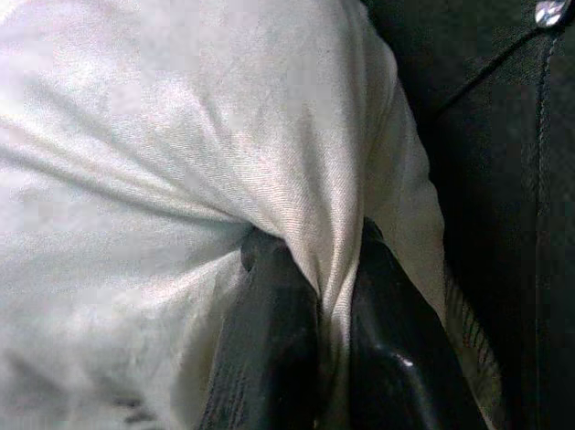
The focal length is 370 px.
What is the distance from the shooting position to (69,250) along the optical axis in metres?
0.10

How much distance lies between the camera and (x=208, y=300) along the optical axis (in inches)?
3.56

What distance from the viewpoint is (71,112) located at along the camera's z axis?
9.5cm

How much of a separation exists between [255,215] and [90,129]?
4.9 centimetres

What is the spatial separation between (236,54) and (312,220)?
0.04 metres

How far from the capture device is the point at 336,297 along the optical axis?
0.219ft

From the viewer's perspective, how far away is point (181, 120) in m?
0.09

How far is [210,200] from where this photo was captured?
0.271 ft

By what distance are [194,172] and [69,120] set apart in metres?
0.04

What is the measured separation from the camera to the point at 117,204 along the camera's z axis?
3.61 inches

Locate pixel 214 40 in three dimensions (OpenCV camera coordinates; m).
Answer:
(-0.017, -0.041, 0.088)

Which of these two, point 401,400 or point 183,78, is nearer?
point 401,400

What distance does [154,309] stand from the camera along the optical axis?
96 mm

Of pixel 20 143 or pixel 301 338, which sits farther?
pixel 20 143

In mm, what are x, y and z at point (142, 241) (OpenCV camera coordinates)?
(-35, 6, 92)

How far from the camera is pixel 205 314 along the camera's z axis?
0.09 m

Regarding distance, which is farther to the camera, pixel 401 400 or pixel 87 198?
pixel 87 198

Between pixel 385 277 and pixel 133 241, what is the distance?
6.2 cm

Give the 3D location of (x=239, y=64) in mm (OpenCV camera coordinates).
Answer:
(-11, -34, 85)

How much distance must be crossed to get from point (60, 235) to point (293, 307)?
0.07 m

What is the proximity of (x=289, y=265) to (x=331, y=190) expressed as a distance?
0.02 metres
